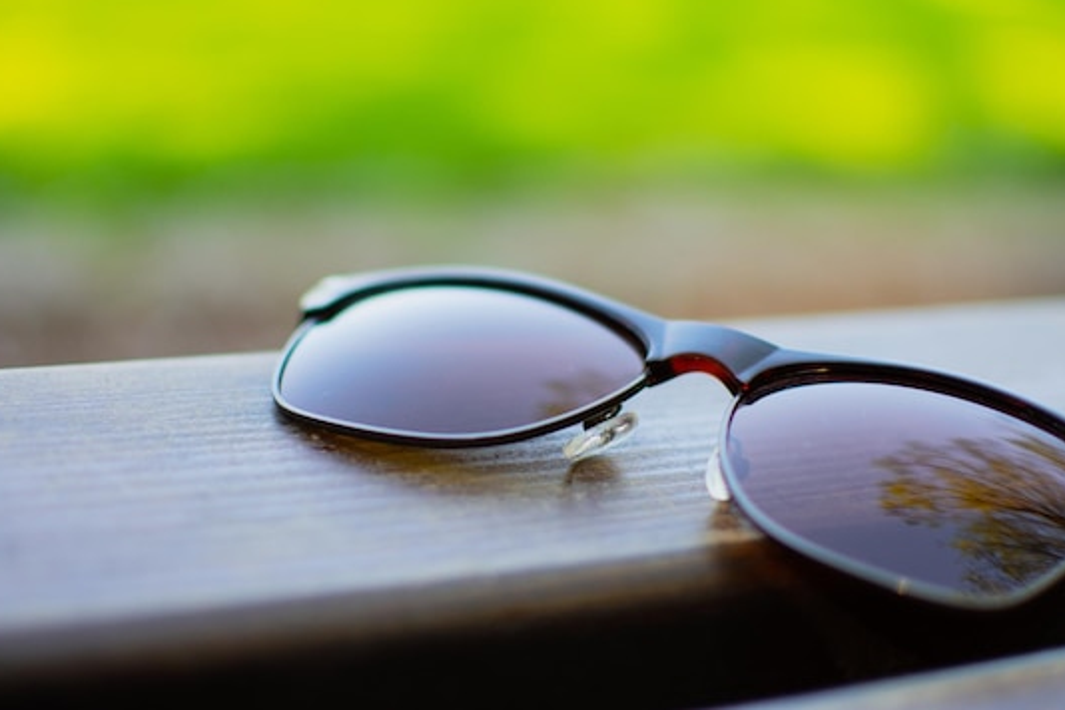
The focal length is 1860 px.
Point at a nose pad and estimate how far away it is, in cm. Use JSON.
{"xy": [601, 435], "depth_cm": 25.2}
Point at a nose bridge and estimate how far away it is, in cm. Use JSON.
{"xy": [709, 352], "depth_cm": 27.0}
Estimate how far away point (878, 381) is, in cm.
26.0
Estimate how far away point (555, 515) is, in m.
0.230
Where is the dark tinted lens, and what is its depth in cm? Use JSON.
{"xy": [914, 487], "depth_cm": 23.8}
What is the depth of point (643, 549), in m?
0.222
